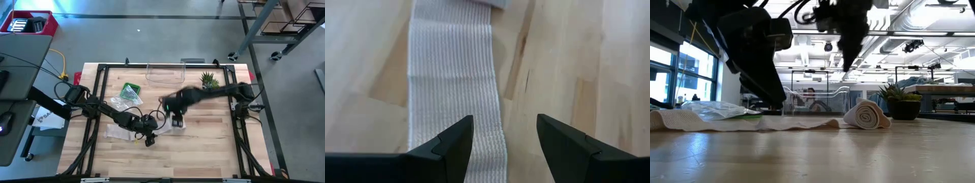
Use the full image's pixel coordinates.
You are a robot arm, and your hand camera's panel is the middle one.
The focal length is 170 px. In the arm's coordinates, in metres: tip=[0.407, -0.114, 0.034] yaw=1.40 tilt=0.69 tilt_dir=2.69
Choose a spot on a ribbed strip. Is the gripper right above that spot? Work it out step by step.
Ribbed strip: pixel (452, 76)
Spot straight below the gripper: (491, 126)
Error right in the picture ≈ -0.037 m
Error up in the picture ≈ 0.043 m
Picture right, in the arm's axes = (cos(yaw), sin(yaw)) = (cos(1.40), sin(1.40)) = (0.170, 0.985)
Picture up, in the arm's axes = (-sin(yaw), cos(yaw)) = (-0.985, 0.170)
Move = error right × picture right + error up × picture up = -0.037 × (0.170, 0.985) + 0.043 × (-0.985, 0.170) = (-0.049, -0.029) m
Goal = tip + move = (0.407, -0.114) + (-0.049, -0.029) = (0.358, -0.143) m
Length of the move = √((-0.049)² + (-0.029)²) = 0.057 m
Lined up (within 0.02 m)? 0.057 ≥ 0.02, so no
